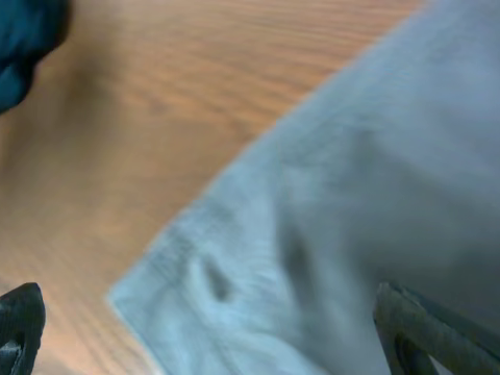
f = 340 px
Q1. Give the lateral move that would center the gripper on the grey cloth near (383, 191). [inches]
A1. Right 3.6 in.

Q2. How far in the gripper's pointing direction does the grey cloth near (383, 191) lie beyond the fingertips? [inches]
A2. Around 3.4 in.

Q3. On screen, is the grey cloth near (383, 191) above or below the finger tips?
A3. Above.

